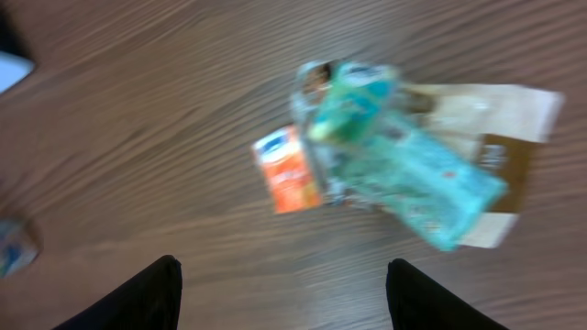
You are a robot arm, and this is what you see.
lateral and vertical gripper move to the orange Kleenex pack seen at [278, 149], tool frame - 1.2 cm to the left, then 2.8 cm down
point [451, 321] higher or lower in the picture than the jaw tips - lower
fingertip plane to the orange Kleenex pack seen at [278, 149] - 17.4 cm
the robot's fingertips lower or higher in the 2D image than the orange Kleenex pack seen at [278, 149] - lower
